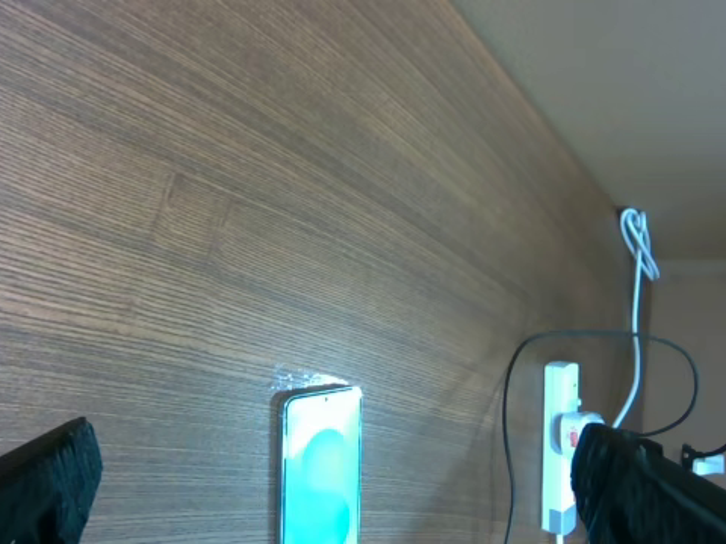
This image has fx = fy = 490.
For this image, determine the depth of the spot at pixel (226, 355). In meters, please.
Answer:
0.294 metres
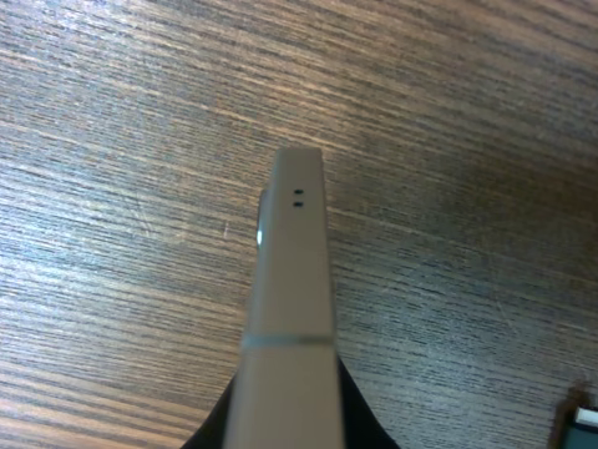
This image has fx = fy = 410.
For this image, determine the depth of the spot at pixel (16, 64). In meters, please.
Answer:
0.083 metres
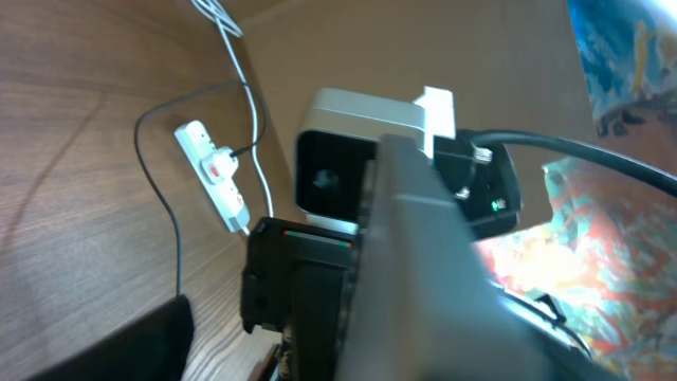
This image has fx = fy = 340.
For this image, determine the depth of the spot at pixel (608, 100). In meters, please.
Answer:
2.105 metres
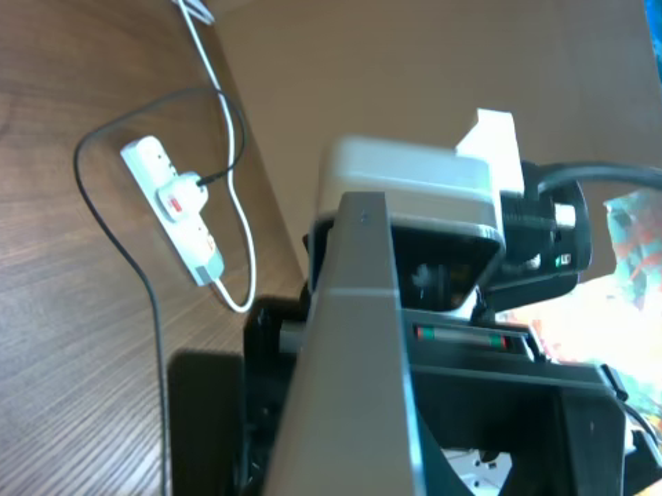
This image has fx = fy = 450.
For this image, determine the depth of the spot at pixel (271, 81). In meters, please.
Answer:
0.928 metres
